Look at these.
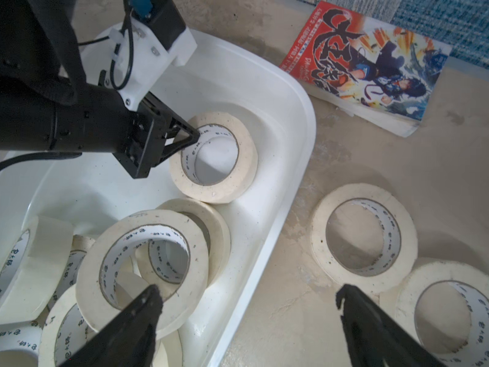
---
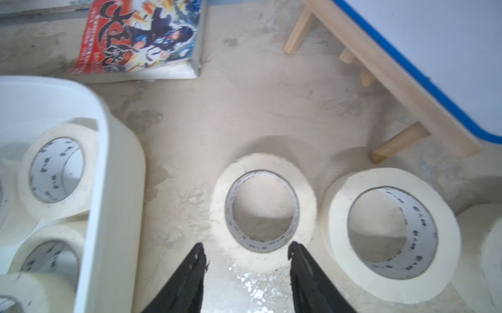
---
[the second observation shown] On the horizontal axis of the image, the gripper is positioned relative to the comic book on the right.
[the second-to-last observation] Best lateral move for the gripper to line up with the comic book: right.
